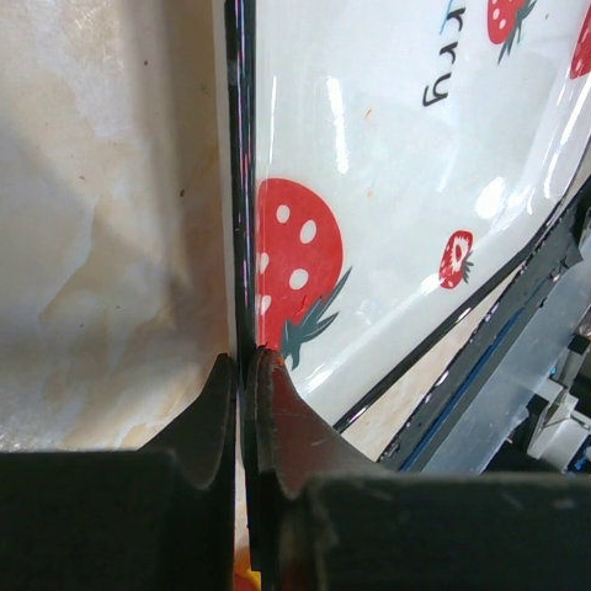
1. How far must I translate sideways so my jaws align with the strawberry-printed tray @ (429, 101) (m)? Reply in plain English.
The TCP must translate sideways to align with the strawberry-printed tray @ (429, 101), by 0.058 m to the right.
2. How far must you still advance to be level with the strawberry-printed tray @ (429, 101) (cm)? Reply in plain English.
Only counting the approach direction, the strawberry-printed tray @ (429, 101) is forward of the fingertip plane by 7.9 cm.
